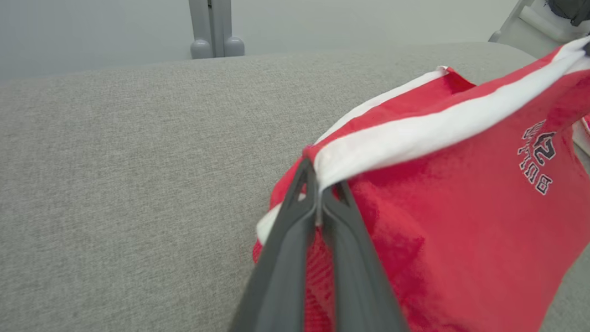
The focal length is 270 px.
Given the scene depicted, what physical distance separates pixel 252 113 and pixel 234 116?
0.60 inches

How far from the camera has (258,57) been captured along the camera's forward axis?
1.032 feet

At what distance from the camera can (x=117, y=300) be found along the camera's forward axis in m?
0.137

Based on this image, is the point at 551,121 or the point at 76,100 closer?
the point at 551,121

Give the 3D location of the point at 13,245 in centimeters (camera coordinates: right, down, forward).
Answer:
(-15.0, 4.3, 14.6)

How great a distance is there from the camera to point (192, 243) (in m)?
0.158

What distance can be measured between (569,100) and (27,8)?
69.3 centimetres

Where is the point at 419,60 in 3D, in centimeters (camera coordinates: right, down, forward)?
(17.5, -14.9, 36.1)

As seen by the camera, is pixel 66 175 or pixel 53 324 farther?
pixel 66 175

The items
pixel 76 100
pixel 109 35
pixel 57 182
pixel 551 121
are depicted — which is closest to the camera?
pixel 57 182

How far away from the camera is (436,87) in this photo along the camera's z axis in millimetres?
276

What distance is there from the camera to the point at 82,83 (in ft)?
0.785

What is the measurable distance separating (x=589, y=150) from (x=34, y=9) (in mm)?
787

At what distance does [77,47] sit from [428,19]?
2.756ft

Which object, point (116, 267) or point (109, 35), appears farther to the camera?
point (109, 35)

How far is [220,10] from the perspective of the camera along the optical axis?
1.714ft

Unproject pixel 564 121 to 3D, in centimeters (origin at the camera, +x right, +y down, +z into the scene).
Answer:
(21.9, -3.6, 19.9)

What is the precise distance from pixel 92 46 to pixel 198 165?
473 mm

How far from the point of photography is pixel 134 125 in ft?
0.689

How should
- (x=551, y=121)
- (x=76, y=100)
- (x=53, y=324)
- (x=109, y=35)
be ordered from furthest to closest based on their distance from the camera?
(x=109, y=35) > (x=76, y=100) > (x=551, y=121) > (x=53, y=324)

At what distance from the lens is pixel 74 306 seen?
133 millimetres

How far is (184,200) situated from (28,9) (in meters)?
0.498

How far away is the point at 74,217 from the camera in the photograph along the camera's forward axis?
6.26 inches
